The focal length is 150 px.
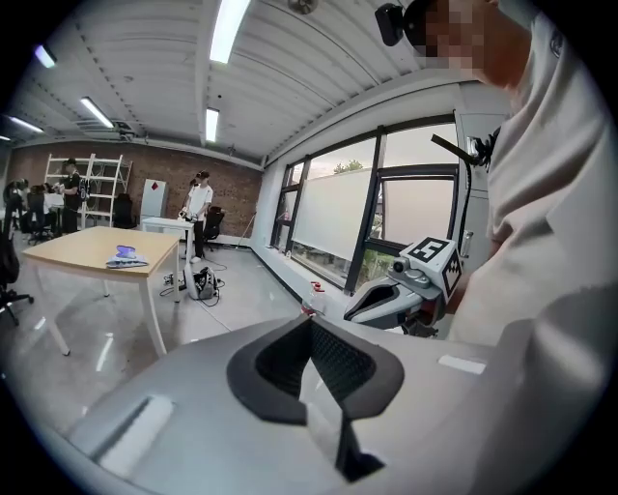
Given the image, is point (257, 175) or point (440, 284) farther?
point (257, 175)

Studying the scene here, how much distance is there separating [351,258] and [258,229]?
310.7cm

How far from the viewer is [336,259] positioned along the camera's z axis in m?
2.160

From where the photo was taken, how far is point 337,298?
1658mm

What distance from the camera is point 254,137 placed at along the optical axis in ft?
9.493

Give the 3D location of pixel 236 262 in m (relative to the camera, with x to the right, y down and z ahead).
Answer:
(-1.662, 0.403, 3.177)

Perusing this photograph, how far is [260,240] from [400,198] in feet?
11.185

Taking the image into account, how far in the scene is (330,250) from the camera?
2210 millimetres

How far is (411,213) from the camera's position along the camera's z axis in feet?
4.372

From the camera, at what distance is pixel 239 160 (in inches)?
141.66

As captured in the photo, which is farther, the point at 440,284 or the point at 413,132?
the point at 413,132

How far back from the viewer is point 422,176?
1.189 m

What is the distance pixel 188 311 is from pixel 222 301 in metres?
0.456

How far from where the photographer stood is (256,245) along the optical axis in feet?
13.507

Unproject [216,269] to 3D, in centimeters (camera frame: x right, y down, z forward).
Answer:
(-174.2, 46.3, 251.3)

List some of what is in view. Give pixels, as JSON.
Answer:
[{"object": "pack", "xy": [125, 255]}]

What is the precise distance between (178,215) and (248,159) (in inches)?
106.03

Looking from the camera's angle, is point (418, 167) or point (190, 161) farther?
point (190, 161)
